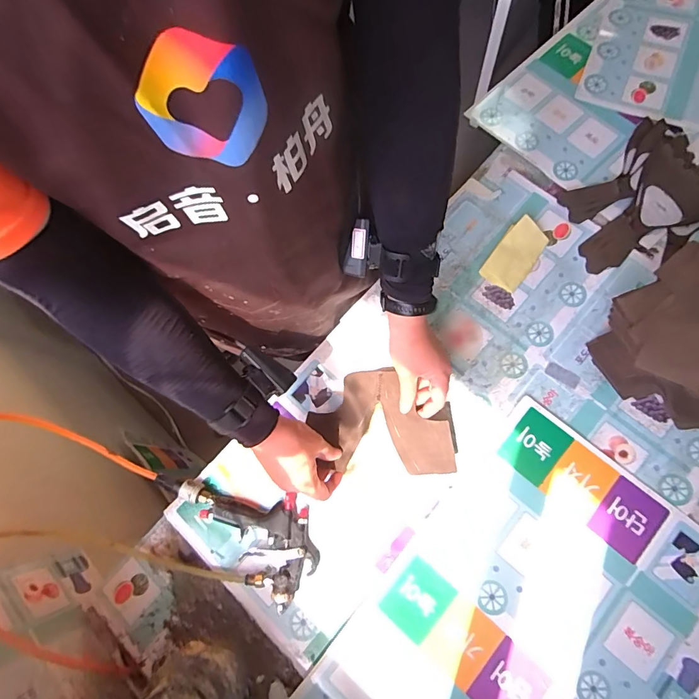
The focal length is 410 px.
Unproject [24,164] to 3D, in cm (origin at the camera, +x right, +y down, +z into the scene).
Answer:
(-18.7, -10.7, 23.4)

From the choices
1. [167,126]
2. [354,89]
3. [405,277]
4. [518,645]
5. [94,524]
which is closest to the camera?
[167,126]

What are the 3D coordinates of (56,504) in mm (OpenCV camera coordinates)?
(-536, 283, 743)

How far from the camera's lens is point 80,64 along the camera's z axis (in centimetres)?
19.3

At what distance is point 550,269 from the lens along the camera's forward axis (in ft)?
2.111

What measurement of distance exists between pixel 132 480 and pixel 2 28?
93.4 centimetres

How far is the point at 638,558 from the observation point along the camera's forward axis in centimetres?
53.5

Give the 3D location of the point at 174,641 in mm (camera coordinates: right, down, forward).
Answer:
(-236, 393, 546)

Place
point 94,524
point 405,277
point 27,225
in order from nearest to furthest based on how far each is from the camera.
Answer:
point 27,225 < point 405,277 < point 94,524

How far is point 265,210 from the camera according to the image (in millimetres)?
311

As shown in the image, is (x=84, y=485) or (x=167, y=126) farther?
(x=84, y=485)

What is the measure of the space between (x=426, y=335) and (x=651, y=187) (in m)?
0.472

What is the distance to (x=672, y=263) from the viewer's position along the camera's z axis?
0.537m

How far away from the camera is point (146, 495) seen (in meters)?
0.926

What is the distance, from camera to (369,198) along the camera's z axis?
1.426ft

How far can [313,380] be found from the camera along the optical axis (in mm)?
621

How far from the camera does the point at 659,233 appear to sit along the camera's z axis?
0.645 meters

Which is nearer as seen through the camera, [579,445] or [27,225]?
[27,225]

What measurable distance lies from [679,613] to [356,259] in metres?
0.607

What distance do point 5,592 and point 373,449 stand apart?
0.494 metres

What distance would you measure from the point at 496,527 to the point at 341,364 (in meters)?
0.313

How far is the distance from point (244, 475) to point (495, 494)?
14.13 inches

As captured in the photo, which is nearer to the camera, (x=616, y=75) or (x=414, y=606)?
(x=414, y=606)
